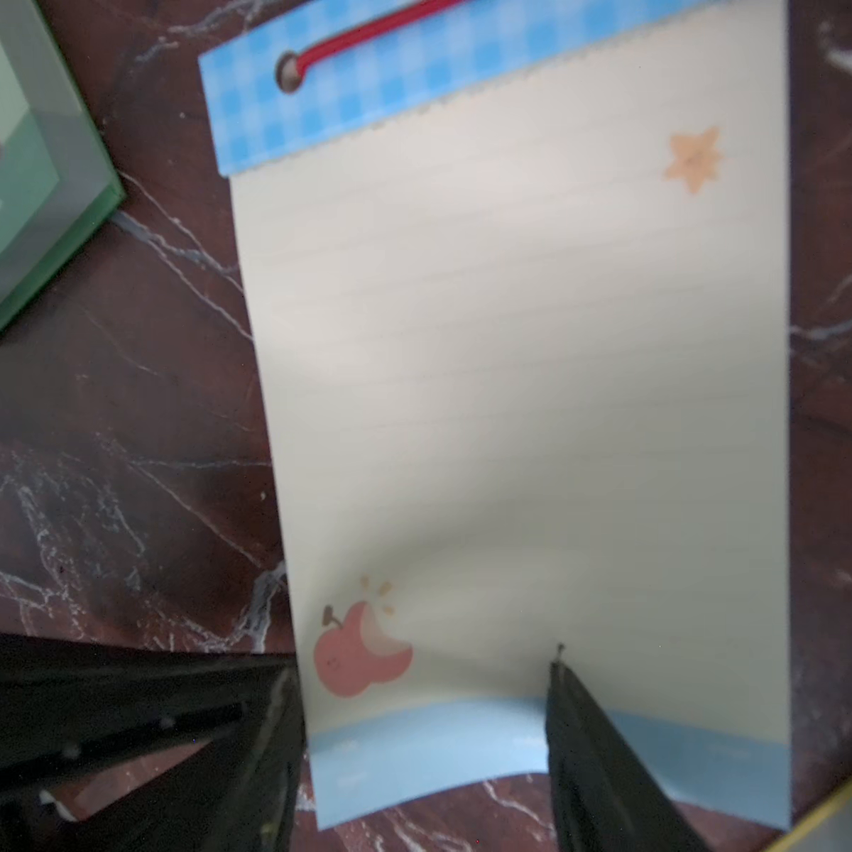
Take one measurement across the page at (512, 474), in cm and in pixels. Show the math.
True size ≈ 13.0 cm
Endpoints: (508, 76), (516, 772)
Size in pixels = √((516 - 508)² + (772 - 76)²) = 696 px
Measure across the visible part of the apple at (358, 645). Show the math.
True size ≈ 1.9 cm
Endpoints: (322, 682), (379, 625)
Size in pixels = √((379 - 322)² + (682 - 625)²) = 81 px
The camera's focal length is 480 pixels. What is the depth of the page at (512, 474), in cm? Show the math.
Depth = focal length × true size / size in pixels = 480 × 13.0 / 696 = 9.0 cm
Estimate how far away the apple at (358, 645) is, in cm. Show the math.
Depth = focal length × true size / size in pixels = 480 × 1.9 / 81 = 11.3 cm
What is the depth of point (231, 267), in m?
0.119
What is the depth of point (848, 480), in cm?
8.3
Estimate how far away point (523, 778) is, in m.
0.120
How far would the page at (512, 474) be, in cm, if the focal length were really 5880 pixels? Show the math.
Depth = focal length × true size / size in pixels = 5880 × 13.0 / 696 = 109.8 cm
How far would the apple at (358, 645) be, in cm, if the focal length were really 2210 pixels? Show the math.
Depth = focal length × true size / size in pixels = 2210 × 1.9 / 81 = 51.8 cm
